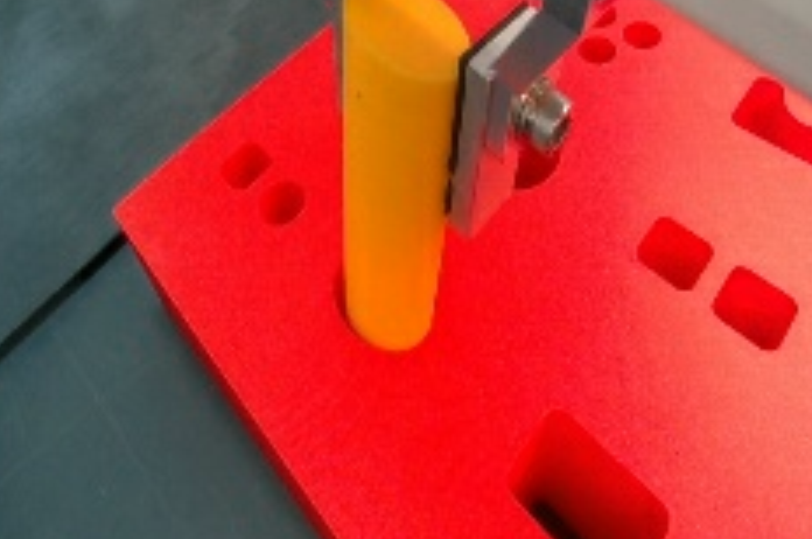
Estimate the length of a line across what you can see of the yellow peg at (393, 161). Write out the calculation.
Actual span ≈ 2.5 cm
Edges: (344, 161), (446, 161)
Apparent span = 446 − 344 = 102 px
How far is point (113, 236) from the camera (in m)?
0.276
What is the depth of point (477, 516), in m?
0.140
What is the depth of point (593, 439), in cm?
14.5
